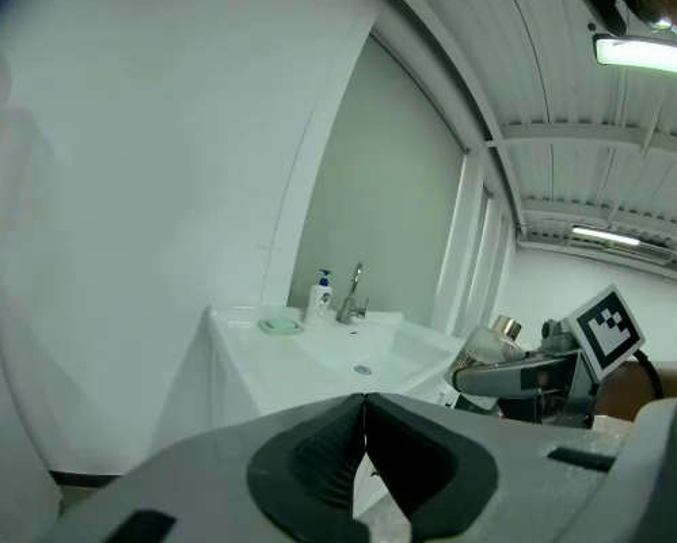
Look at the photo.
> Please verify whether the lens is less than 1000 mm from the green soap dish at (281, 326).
Yes
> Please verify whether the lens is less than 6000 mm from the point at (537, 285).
Yes
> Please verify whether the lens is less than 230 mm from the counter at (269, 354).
No
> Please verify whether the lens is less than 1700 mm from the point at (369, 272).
Yes
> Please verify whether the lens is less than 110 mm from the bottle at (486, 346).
No
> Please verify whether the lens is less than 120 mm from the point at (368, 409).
Yes
